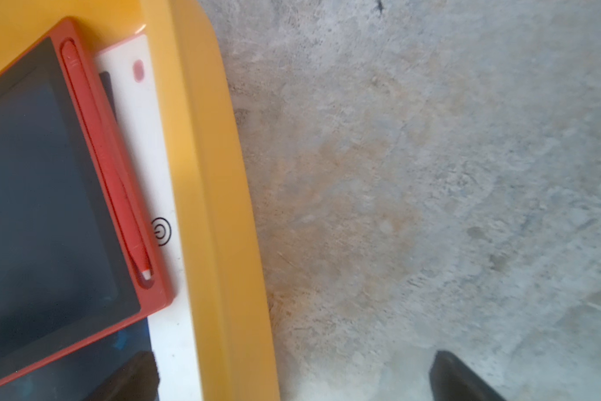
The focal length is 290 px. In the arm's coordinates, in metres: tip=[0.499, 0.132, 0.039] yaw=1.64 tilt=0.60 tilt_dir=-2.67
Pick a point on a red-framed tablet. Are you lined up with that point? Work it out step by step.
Red-framed tablet: at (32, 264)
Where the gripper would land if it went straight down: (324, 328)
Offset right in the picture ≈ -0.150 m
Offset up in the picture ≈ 0.023 m
Picture right, in the arm's axes = (cos(yaw), sin(yaw)) = (cos(1.64), sin(1.64)) = (-0.069, 0.998)
Picture up, in the arm's axes = (-sin(yaw), cos(yaw)) = (-0.998, -0.069)
Move = offset right × picture right + offset up × picture up = -0.150 × (-0.069, 0.998) + 0.023 × (-0.998, -0.069) = (-0.013, -0.151) m
New position = tip + move = (0.499, 0.132) + (-0.013, -0.151) = (0.486, -0.019) m
Distance to move = √((-0.013)² + (-0.151)²) = 0.152 m
Lined up (within 0.02 m)? 0.152 ≥ 0.02, so no
